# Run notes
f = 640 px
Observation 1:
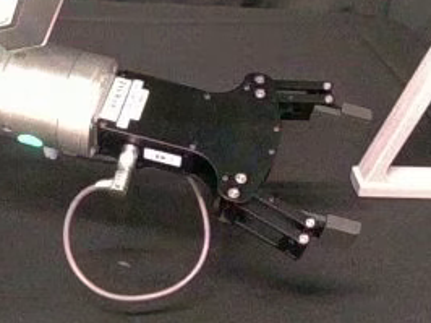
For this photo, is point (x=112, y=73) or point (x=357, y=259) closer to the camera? point (x=112, y=73)
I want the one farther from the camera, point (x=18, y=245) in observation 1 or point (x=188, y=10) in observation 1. point (x=188, y=10) in observation 1
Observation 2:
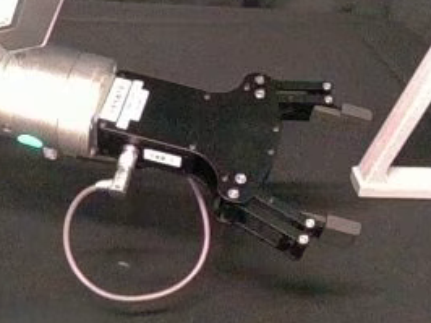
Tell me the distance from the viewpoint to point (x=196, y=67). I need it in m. 0.647 m
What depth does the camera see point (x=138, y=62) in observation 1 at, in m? 0.644 m
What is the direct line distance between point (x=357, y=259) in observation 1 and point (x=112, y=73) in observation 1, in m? 0.215 m
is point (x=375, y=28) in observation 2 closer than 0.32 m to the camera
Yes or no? no
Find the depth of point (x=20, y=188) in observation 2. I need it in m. 0.463 m
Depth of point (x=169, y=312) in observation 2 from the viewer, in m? 0.389 m
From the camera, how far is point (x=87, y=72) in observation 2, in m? 0.341 m
